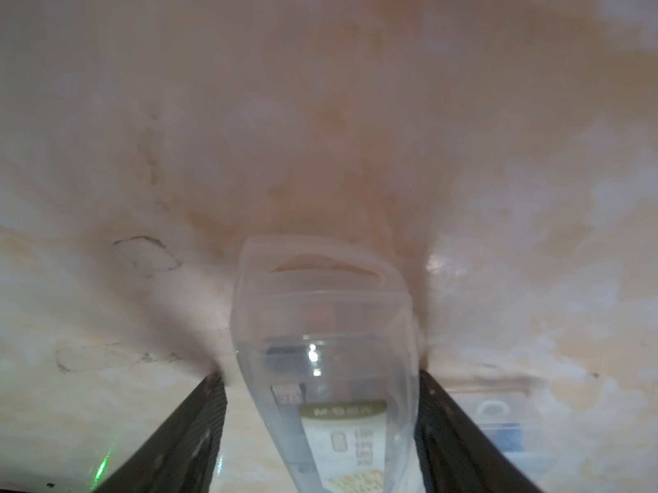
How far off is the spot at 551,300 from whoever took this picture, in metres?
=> The spot at 551,300 sits about 0.08 m away.
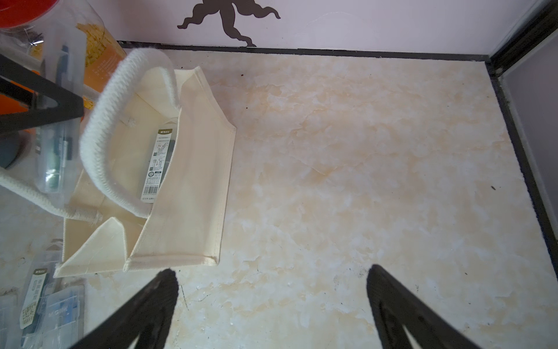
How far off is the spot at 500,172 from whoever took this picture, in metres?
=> The spot at 500,172 sits about 0.34 m away.
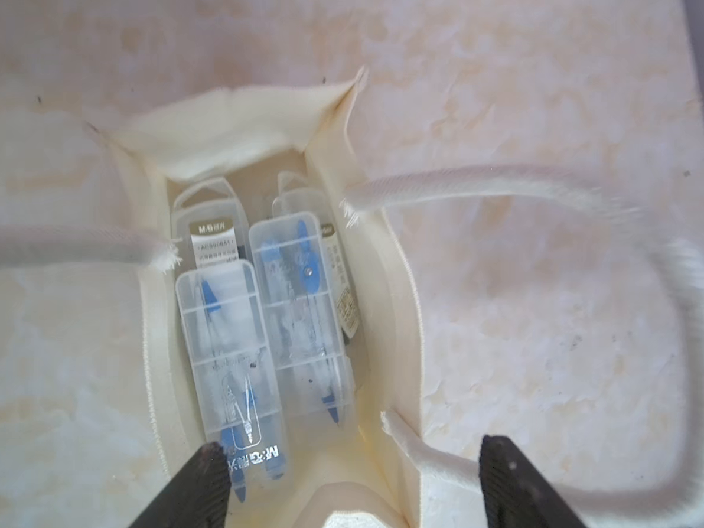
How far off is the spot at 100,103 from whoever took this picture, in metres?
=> The spot at 100,103 sits about 0.28 m away.
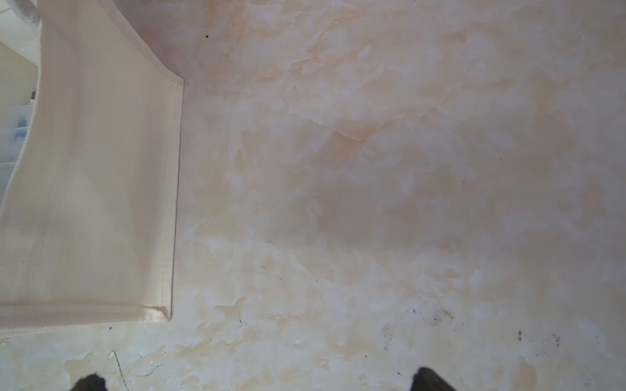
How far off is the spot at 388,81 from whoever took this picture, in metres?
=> The spot at 388,81 sits about 0.33 m away.
